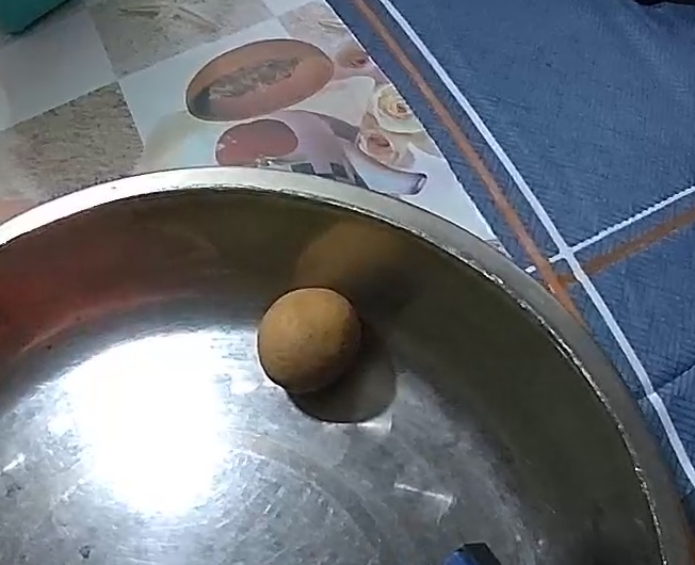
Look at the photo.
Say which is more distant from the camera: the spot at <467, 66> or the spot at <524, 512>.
The spot at <467, 66>.

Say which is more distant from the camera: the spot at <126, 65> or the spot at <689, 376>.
The spot at <126, 65>.

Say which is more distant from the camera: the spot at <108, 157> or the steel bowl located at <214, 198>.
The spot at <108, 157>.

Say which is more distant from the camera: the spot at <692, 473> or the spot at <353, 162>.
The spot at <353, 162>.

